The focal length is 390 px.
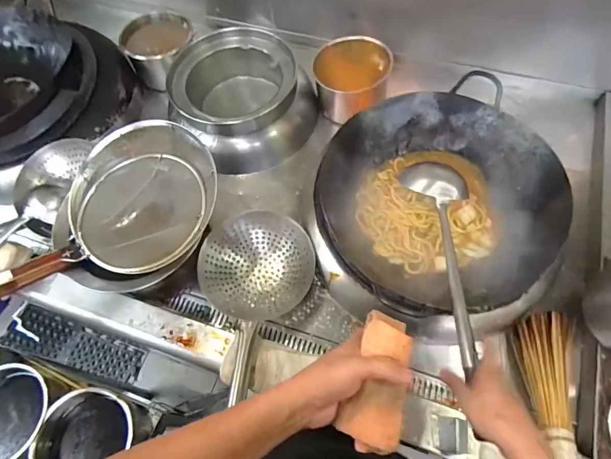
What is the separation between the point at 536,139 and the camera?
2.411 ft

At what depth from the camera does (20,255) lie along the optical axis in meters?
0.835

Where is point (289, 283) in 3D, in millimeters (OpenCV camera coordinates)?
(-32, 112, 810)

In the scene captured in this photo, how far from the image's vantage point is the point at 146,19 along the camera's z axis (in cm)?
102.5

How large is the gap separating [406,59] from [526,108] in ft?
1.160

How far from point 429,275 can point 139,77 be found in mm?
908

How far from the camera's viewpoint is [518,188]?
0.757m

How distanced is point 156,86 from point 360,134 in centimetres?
64.6

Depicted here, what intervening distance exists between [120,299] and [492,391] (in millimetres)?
762

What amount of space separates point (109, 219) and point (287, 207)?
36.1 cm

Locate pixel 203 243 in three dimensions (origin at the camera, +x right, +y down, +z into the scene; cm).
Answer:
(-21.0, 3.0, 80.7)

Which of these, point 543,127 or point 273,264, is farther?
point 543,127

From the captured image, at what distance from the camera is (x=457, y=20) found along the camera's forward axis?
3.419 feet

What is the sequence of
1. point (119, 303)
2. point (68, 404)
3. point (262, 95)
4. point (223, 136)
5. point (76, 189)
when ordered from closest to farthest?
point (68, 404) < point (76, 189) < point (119, 303) < point (223, 136) < point (262, 95)

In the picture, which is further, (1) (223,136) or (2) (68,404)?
(1) (223,136)

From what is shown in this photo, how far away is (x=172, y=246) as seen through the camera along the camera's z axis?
75.6 centimetres

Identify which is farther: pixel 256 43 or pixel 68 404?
pixel 256 43

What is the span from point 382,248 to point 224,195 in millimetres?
424

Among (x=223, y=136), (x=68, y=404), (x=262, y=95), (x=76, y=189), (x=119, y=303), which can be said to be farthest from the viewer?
(x=262, y=95)

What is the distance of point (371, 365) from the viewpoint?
409 millimetres

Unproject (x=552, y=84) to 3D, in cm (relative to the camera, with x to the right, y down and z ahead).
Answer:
(64.8, -38.1, 102.1)

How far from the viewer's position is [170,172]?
0.810m

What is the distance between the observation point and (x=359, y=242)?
0.716 metres
